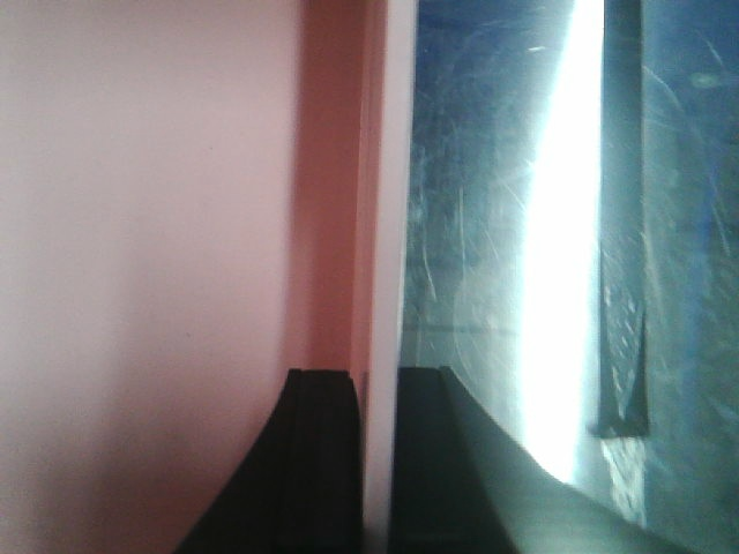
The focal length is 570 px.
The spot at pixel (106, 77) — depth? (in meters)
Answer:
0.173 meters, roughly.
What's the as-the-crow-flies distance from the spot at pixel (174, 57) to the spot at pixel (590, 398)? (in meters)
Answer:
It's about 0.183 meters.
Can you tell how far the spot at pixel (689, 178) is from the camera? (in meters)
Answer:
The spot at pixel (689, 178) sits about 0.219 meters away.
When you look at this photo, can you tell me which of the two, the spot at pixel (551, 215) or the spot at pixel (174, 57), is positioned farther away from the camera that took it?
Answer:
The spot at pixel (551, 215).
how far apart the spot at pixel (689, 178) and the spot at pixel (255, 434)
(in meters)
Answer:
approx 0.182 meters
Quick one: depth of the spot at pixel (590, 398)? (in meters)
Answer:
It's about 0.210 meters away.
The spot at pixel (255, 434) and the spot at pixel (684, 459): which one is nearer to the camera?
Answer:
The spot at pixel (255, 434) is closer.
